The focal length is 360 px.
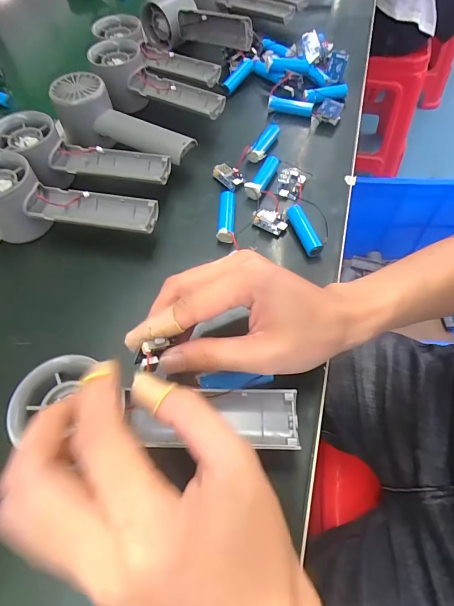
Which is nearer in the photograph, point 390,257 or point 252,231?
point 252,231

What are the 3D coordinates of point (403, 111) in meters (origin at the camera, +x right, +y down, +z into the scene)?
(0.572, -0.621, 1.154)

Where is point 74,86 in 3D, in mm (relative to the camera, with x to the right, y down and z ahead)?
(-152, -215, 352)

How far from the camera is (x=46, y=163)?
1.079ft

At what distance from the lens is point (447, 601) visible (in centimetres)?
31.9

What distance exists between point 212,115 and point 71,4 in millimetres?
581

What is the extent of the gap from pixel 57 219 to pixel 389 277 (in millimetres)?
272

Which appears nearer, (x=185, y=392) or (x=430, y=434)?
(x=185, y=392)

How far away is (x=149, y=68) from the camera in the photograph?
41.5cm

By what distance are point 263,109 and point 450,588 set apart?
52.8cm

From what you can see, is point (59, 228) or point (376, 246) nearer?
point (59, 228)

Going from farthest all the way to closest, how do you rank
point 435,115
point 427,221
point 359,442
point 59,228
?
1. point 435,115
2. point 427,221
3. point 359,442
4. point 59,228

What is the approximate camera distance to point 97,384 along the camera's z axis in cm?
15.0

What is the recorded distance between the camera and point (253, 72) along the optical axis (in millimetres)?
437

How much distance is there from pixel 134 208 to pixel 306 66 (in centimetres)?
28.6

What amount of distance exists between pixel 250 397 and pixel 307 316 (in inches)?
2.44

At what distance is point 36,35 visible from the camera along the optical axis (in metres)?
1.037

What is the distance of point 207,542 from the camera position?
4.78 inches

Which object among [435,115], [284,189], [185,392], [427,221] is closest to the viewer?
[185,392]

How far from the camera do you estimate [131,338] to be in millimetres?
205

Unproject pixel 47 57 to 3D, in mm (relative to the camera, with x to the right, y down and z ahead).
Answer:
(-548, -751, 1085)

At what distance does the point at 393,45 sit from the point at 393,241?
518 mm

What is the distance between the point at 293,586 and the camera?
150 millimetres
